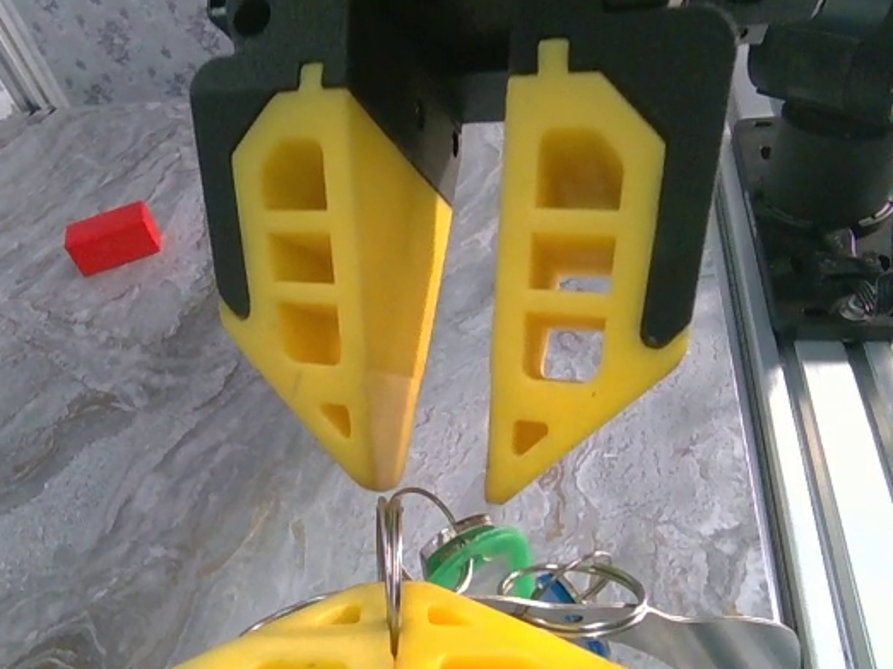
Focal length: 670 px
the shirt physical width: Not in view.
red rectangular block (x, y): (112, 238)
